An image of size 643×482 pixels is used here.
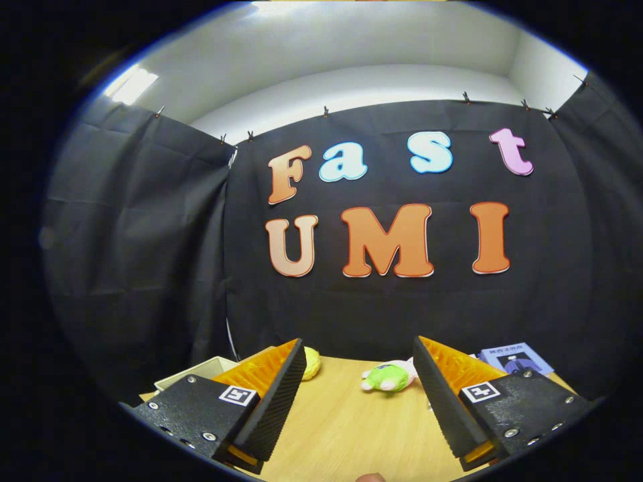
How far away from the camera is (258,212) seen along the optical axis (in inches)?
45.83

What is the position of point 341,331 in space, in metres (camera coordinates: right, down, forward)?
(0.074, 0.435, 0.852)

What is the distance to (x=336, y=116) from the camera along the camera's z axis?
3.434ft

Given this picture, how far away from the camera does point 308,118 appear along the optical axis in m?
1.142

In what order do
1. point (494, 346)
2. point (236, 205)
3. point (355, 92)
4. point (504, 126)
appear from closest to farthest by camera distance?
point (494, 346) < point (504, 126) < point (236, 205) < point (355, 92)

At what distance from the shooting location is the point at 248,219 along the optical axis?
1.192 m

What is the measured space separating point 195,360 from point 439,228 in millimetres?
1370

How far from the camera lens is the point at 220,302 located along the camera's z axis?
109.3 cm

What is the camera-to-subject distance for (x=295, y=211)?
1.045 m

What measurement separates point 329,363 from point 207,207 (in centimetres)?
113.1

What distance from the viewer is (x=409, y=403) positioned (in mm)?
394

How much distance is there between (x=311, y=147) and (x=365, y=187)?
17.06 inches

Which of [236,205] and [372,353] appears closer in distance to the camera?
[372,353]

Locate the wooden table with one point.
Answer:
(353, 428)

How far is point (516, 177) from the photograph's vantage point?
0.599 metres

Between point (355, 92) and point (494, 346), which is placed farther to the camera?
point (355, 92)

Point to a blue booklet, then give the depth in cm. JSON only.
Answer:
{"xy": [516, 358], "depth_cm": 33.7}

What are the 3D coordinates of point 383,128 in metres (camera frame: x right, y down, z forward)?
(0.271, -0.628, 0.903)

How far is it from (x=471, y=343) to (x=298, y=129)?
4.972ft
